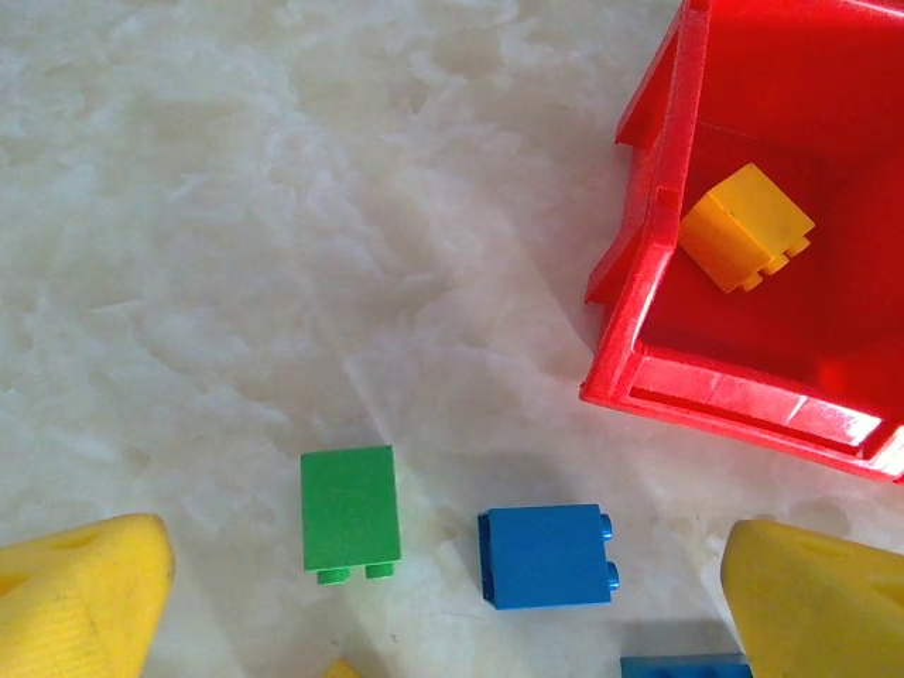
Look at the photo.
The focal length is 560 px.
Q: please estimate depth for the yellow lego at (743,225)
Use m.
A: About 0.226 m from the camera.
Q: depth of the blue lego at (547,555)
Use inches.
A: I'd say 7.2 in.
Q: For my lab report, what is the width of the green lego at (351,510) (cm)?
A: roughly 3.1 cm
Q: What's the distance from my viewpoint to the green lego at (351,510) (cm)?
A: Close to 18.4 cm.
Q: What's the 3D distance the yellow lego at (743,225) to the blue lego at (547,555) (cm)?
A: Around 15.5 cm.
